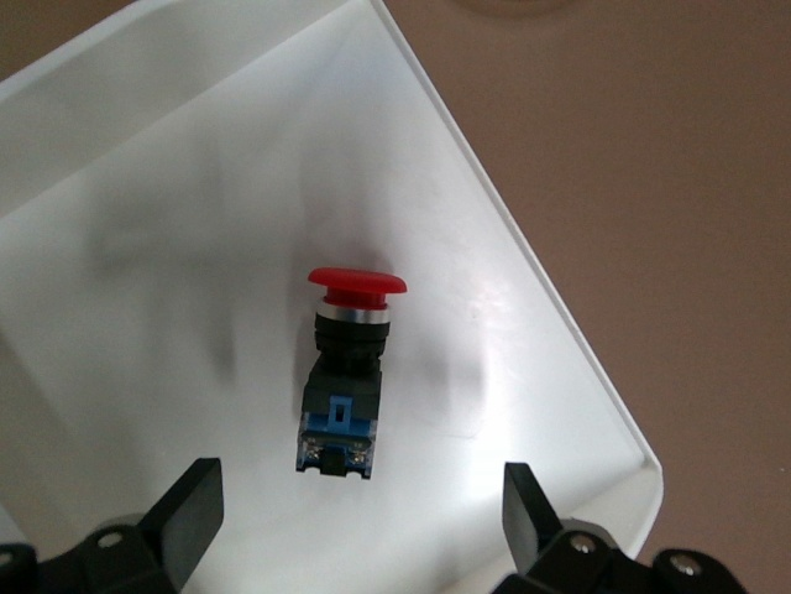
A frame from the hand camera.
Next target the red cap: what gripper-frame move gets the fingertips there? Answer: 4 millimetres to the left; 60 millimetres up; 29 millimetres forward
